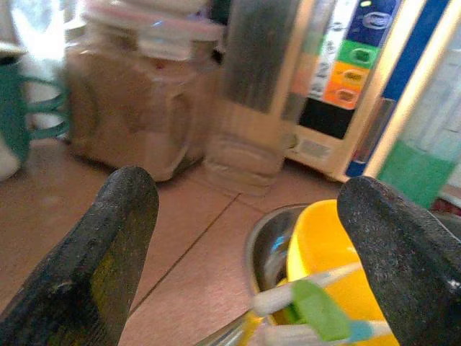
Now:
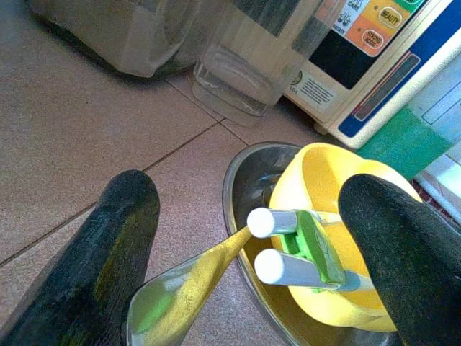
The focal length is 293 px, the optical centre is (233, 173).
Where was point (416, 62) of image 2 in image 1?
[390, 103]
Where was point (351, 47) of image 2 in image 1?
[330, 106]
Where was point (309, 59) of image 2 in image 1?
[298, 124]
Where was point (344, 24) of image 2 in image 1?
[318, 90]
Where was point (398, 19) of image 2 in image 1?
[361, 76]
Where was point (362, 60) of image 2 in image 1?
[344, 114]
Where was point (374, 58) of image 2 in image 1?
[353, 110]
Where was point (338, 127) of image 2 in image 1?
[344, 173]
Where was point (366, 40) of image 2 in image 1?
[341, 98]
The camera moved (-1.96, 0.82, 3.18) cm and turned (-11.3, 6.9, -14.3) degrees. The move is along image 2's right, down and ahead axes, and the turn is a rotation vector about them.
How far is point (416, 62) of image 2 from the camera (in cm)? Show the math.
Match in image 1: (390, 103)
Lens distortion: small
With the camera's turn undone = (390, 103) rotated by (11.3, -6.9, 14.3) degrees = (374, 83)
Parallax in x = 374 - 416 = -42 px
Pixels from centre = 374 - 233 = 141 px
Depth = (focal length · move right - pixels from centre · move ahead) / parallax = (293 · (-1.96) - 141 · 3.18) / (-42) = (-574.28 - 448.38) / (-42) = -1022.66 / (-42) = 24.3 cm
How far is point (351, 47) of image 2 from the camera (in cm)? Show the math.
Match in image 1: (330, 106)
Lens distortion: small
With the camera's turn undone = (330, 106) rotated by (11.3, -6.9, 14.3) degrees = (318, 69)
Parallax in x = 318 - 351 = -33 px
Pixels from centre = 318 - 233 = 85 px
Depth = (focal length · move right - pixels from centre · move ahead) / parallax = (293 · (-1.96) - 85 · 3.18) / (-33) = (-574.28 - 270.3) / (-33) = -844.58 / (-33) = 25.6 cm
